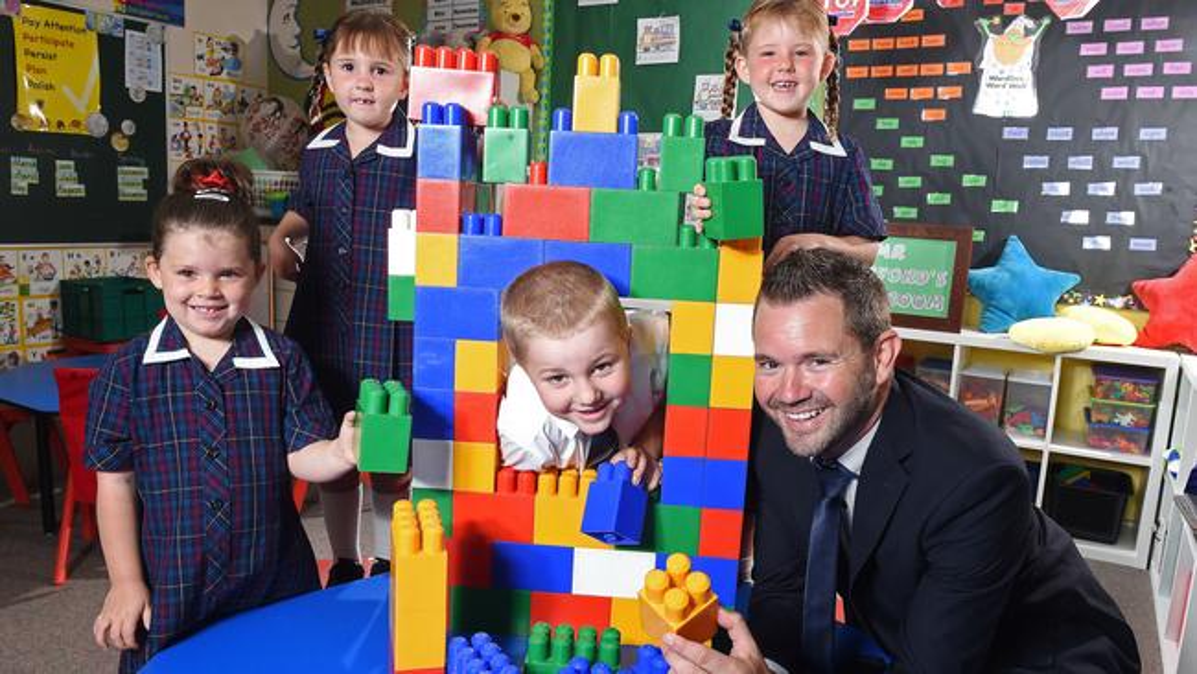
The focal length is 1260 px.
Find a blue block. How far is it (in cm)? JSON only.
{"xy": [597, 258], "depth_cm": 169.9}
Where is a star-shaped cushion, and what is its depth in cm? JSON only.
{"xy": [1017, 288], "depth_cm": 393.9}
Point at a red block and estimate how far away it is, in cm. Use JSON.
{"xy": [452, 91], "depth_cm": 176.4}
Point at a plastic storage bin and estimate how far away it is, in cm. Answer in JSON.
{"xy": [109, 308], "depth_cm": 409.2}
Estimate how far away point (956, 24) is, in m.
4.048
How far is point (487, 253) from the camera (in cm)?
169.6
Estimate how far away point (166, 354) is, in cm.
190.8
